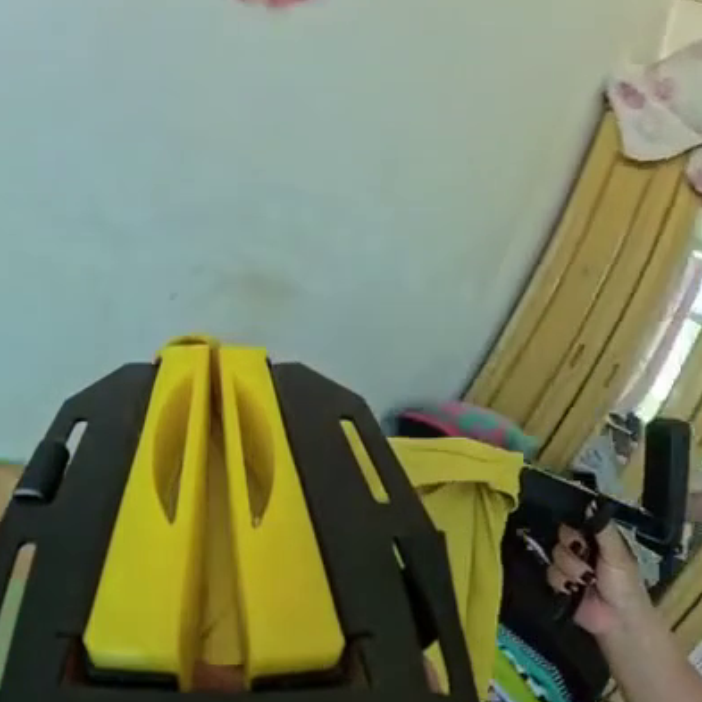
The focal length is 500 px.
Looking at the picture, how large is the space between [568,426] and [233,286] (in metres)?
1.769

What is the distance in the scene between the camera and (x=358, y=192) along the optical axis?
4.441 feet

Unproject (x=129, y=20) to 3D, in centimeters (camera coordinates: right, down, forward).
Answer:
(-35.7, -60.1, 72.9)

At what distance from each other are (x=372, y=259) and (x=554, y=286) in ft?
4.272

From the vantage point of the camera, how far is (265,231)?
3.909 ft

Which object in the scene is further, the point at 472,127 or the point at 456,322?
the point at 456,322

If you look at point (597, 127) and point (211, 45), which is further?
point (597, 127)

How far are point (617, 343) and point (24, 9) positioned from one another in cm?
242.4

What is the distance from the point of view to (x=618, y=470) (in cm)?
177.2

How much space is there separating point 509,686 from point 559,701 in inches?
5.22

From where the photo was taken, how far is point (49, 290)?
868mm

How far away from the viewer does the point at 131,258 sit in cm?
96.9

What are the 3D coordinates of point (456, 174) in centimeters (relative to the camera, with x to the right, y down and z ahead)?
(36.8, -57.9, 164.1)

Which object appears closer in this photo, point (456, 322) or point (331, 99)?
point (331, 99)

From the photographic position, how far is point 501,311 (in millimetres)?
2492

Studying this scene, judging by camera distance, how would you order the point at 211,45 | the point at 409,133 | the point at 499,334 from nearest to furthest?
the point at 211,45, the point at 409,133, the point at 499,334

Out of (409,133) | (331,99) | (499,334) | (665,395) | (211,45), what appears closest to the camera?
(211,45)

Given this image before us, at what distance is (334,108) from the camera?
115.2 cm

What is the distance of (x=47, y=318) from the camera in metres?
0.896

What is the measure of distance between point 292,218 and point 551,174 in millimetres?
1468

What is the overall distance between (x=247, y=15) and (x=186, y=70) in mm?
181

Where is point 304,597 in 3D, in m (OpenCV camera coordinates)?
(-0.005, 0.036, 0.068)

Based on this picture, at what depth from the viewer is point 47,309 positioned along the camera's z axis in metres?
0.888
